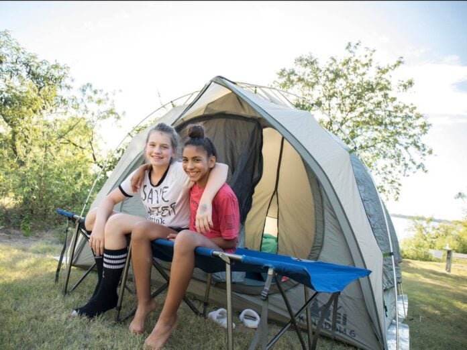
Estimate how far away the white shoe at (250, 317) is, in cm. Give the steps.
Opposite edges: (239, 318), (260, 318)
True size parallel to the image plane ≈ 12.8 cm
Apparent size = 260 - 239 = 21 px
Focal length ≈ 340 px
Distance from the camera = focal length · true size / apparent size = 340 · 12.8 / 21 = 207.2 cm
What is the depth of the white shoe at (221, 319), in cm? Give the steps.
Opposite edges: (209, 312), (234, 328)
True size parallel to the image plane ≈ 17.9 cm
Apparent size = √((234 - 209)² + (328 - 312)²) = 30 px
Distance from the camera = focal length · true size / apparent size = 340 · 17.9 / 30 = 202.9 cm
